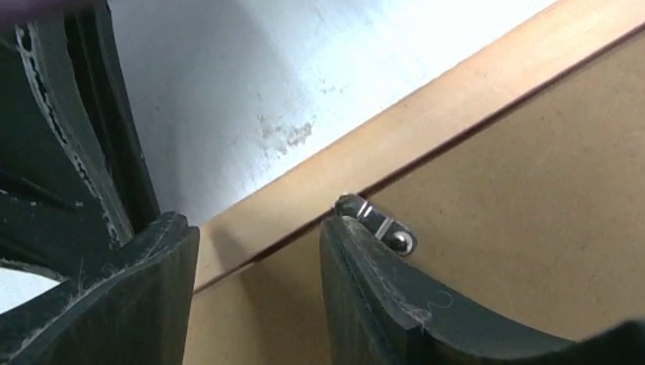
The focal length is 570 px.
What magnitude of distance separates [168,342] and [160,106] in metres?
0.100

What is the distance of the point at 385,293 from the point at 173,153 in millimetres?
116

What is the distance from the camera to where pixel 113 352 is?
7.6 centimetres

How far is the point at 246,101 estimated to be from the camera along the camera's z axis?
7.11 inches

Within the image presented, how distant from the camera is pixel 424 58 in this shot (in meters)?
0.165

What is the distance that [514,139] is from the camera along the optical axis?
14.3cm

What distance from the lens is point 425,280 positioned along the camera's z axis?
10.1cm

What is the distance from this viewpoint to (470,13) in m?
0.161

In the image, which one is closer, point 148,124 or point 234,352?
point 234,352

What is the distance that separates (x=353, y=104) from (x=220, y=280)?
0.213 feet

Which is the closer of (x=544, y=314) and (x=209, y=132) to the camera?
(x=544, y=314)

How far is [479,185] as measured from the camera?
0.146 metres

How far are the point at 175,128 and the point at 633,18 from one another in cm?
13.3

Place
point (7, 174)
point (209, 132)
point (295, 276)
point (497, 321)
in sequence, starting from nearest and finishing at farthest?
point (497, 321) → point (7, 174) → point (295, 276) → point (209, 132)

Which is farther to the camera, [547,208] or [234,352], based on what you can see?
[234,352]

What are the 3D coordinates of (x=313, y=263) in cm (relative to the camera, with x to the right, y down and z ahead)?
(-0.3, 2.2, 15.6)

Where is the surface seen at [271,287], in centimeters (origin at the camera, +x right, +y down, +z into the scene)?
(-1.5, 2.9, 16.0)

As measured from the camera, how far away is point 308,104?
0.573 ft

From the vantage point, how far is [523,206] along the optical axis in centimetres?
14.4

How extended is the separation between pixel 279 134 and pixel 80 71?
62 mm

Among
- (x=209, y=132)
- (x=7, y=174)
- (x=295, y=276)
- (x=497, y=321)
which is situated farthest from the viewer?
(x=209, y=132)

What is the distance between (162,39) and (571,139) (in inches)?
5.12

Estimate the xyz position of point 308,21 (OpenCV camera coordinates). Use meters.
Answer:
(-0.005, -0.050, 0.175)
